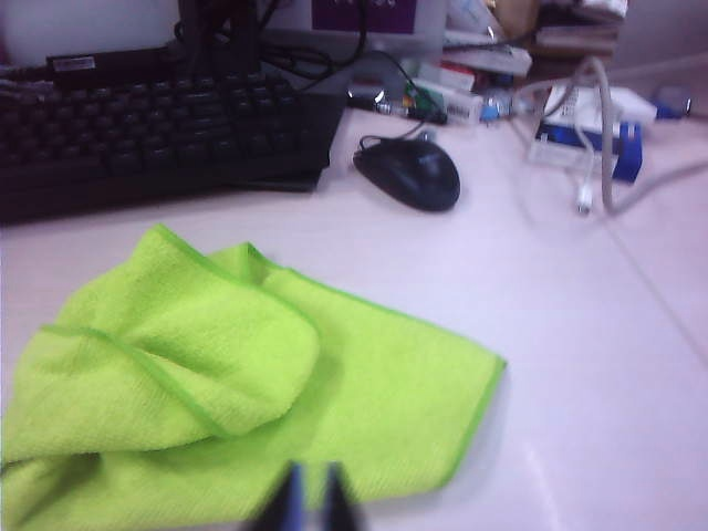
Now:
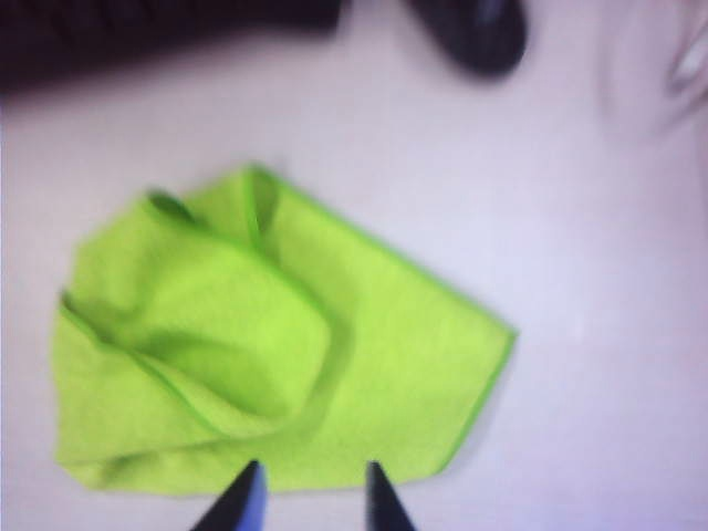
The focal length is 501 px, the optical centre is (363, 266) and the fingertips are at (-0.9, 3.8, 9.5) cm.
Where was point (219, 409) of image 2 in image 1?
[207, 390]
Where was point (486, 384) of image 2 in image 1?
[484, 392]
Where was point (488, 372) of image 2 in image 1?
[483, 382]
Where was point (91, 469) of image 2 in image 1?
[25, 475]
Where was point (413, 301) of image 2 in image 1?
[398, 335]
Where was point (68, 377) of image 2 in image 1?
[32, 371]
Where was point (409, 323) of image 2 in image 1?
[398, 352]
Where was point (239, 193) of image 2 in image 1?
[235, 255]
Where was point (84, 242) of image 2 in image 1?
[80, 288]
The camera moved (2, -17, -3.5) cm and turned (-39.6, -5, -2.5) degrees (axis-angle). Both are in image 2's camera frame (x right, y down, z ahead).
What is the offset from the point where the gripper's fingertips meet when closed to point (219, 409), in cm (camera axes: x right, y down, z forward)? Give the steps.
In image 1: (207, 390)
Lens distortion: small
Without the rotation = (207, 390) rotated by (39.6, 5, 2.5) degrees = (248, 19)
Disparity in y = 19 - 409 = -390 px
Pixels from centre = 19 - 266 = -247 px
Depth = (focal length * move down - pixels from centre * move ahead) / disparity = (501 * (-17) - (-247) * (-3.5)) / (-390) = (-8517 - 864.5) / (-390) = -9381.5 / (-390) = 24.1 cm
Right of the camera = (x - centre x) * depth / focal length = (219 - 363) * 24.1 / 501 = -6.9 cm
Down from the camera = (y - centre y) * depth / focal length = (409 - 266) * 24.1 / 501 = 6.9 cm
Offset = (right, down, depth) - fingertips = (-6.9, 6.9, 24.1) - (-0.9, 3.8, 9.5) = (-6.0, 3.1, 14.6) cm
Between the fingers? no
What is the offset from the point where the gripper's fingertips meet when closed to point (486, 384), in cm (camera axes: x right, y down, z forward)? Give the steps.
In image 1: (484, 392)
Lens distortion: small
Without the rotation = (484, 392) rotated by (39.6, 5, 2.5) degrees = (546, 33)
Disparity in y = 33 - 384 = -351 px
Pixels from centre = 33 - 266 = -233 px
Depth = (focal length * move down - pixels from centre * move ahead) / disparity = (501 * (-17) - (-233) * (-3.5)) / (-351) = (-8517 - 815.5) / (-351) = -9332.5 / (-351) = 26.6 cm
Right of the camera = (x - centre x) * depth / focal length = (486 - 363) * 26.6 / 501 = 6.5 cm
Down from the camera = (y - centre y) * depth / focal length = (384 - 266) * 26.6 / 501 = 6.3 cm
Offset = (right, down, depth) - fingertips = (6.5, 6.3, 26.6) - (-0.9, 3.8, 9.5) = (7.4, 2.5, 17.1) cm
Between the fingers? no
